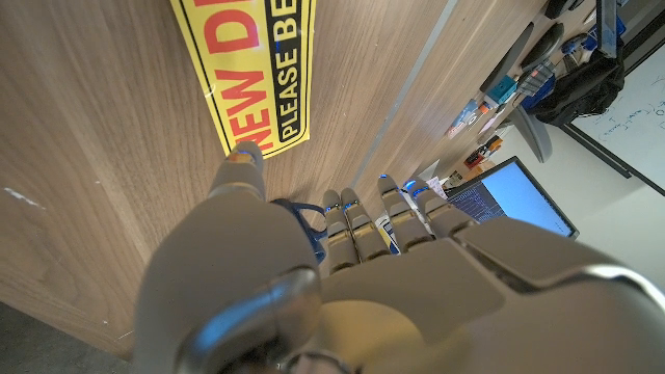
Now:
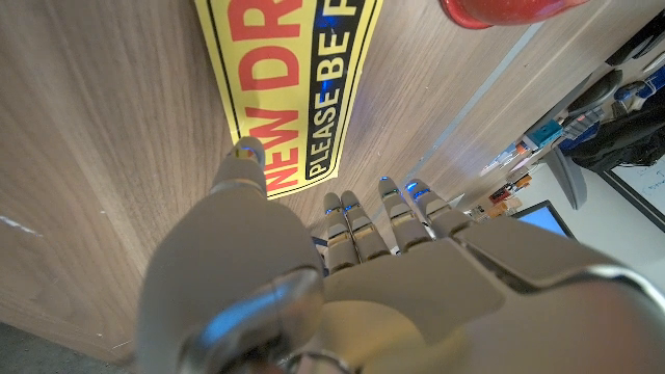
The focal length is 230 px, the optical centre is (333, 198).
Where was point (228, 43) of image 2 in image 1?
[191, 8]
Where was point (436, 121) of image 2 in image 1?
[393, 78]
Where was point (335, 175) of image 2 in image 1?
[307, 137]
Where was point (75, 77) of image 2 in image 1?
[64, 46]
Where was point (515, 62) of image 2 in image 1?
[454, 16]
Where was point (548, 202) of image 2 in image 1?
[515, 157]
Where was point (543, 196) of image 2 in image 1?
[511, 153]
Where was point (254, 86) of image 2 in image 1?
[219, 49]
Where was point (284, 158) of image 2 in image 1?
[256, 120]
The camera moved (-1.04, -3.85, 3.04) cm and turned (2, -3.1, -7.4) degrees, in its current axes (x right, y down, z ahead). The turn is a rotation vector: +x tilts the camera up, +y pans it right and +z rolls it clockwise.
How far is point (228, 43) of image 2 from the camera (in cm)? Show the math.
In image 1: (191, 8)
Lens distortion: small, but non-square pixels can throw off triangulation
Depth by eye ≈ 12.0 cm
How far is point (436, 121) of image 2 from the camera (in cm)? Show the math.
In image 1: (393, 78)
Lens distortion: small, but non-square pixels can throw off triangulation
Depth by eye ≈ 27.5 cm
